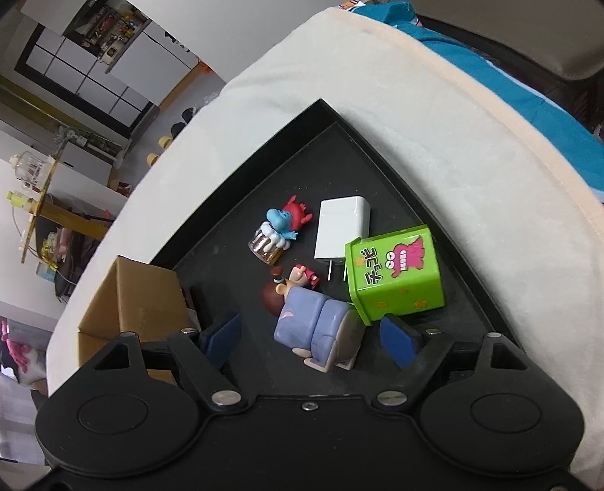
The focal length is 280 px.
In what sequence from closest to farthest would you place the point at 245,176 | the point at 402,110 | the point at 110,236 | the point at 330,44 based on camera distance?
the point at 402,110 < the point at 245,176 < the point at 330,44 < the point at 110,236

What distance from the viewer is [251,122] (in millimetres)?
360

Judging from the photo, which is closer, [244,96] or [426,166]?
[426,166]

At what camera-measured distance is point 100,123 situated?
88.61 inches

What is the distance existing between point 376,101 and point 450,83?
2.98 inches

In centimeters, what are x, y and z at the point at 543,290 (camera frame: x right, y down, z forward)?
(13.9, 2.4, 12.4)

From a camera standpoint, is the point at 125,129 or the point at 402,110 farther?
the point at 125,129

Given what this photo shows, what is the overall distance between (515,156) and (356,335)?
169 millimetres

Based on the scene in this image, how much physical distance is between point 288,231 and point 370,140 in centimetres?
10.7

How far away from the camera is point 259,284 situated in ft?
0.820

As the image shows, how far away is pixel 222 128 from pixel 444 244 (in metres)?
0.376

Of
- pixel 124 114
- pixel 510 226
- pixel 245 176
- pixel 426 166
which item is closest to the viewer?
pixel 510 226

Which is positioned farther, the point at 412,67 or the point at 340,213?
the point at 412,67

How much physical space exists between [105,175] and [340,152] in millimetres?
3003

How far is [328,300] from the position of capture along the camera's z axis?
0.163 meters

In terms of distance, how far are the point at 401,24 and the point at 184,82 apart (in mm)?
2484

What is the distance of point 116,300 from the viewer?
0.812 feet

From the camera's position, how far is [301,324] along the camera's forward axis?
0.165m

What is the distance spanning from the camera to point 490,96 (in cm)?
17.3

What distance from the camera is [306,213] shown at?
24.6 cm

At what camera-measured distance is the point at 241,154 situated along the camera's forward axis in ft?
1.133

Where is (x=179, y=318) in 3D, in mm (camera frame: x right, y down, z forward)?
(-124, 66, 244)

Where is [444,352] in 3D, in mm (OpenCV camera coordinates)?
(41, 31, 75)
